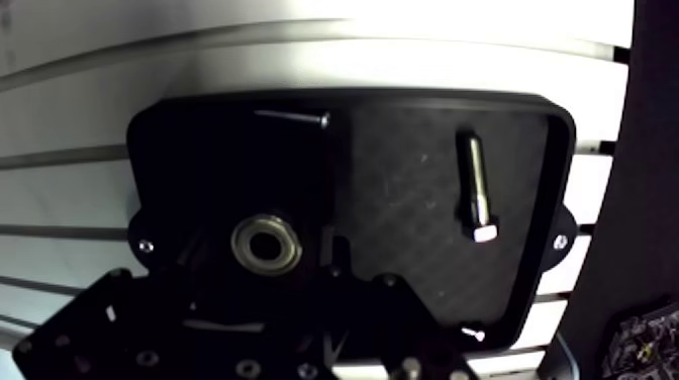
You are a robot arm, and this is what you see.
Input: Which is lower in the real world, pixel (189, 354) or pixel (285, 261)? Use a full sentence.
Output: The one that's lower is pixel (285, 261).
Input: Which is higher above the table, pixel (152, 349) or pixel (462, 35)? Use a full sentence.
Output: Of pixel (152, 349) and pixel (462, 35), pixel (152, 349) is higher.
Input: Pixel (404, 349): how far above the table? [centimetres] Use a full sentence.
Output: Pixel (404, 349) is 9.7 centimeters above the table.
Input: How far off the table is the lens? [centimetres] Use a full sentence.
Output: The camera is 16.4 centimeters above the table.
